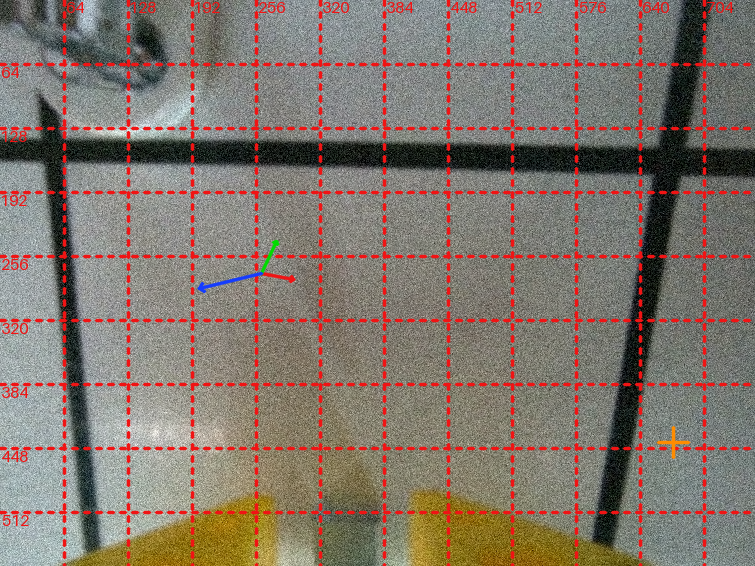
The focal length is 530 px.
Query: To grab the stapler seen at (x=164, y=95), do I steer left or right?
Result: left
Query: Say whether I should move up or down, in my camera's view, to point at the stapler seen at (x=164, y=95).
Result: up
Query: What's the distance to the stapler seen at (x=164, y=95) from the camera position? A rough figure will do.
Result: 3 inches
